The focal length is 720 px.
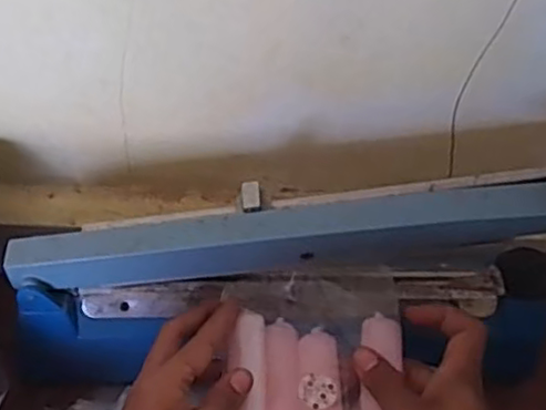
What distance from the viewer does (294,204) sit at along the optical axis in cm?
50.5

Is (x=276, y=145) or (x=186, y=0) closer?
(x=186, y=0)

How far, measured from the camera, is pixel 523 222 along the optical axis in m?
0.48

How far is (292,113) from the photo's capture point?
0.57 m

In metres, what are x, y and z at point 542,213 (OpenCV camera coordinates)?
(0.167, 0.006, 0.479)

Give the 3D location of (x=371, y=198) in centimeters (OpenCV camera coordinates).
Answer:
(6.5, -0.4, 50.0)

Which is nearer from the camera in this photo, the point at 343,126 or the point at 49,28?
the point at 49,28

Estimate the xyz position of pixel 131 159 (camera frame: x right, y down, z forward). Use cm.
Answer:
(-12.0, -3.9, 60.4)

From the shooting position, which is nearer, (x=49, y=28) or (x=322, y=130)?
(x=49, y=28)

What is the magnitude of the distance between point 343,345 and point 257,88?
7.78 inches

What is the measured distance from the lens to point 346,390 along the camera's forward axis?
1.594ft

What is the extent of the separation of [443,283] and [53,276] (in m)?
0.28

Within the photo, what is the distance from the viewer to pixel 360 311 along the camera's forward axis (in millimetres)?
513

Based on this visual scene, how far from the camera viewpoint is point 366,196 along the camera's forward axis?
0.50 metres

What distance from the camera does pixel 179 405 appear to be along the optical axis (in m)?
0.42

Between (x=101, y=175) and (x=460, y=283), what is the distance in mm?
305

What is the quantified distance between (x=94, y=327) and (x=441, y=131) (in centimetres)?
30.9

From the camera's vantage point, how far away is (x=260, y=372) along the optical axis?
0.48m

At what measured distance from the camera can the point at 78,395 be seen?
56.3 cm

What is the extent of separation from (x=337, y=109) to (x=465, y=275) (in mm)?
155

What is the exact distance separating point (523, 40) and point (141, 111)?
27.9 centimetres
